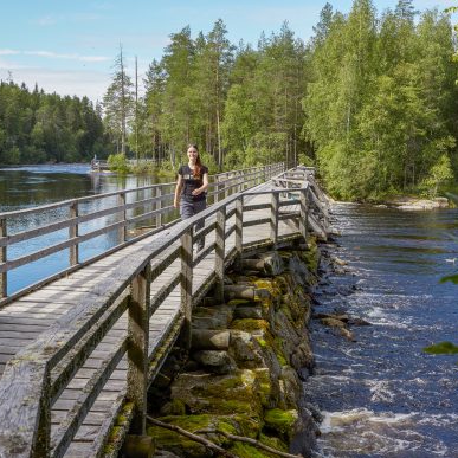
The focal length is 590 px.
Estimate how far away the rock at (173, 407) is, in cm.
563.7
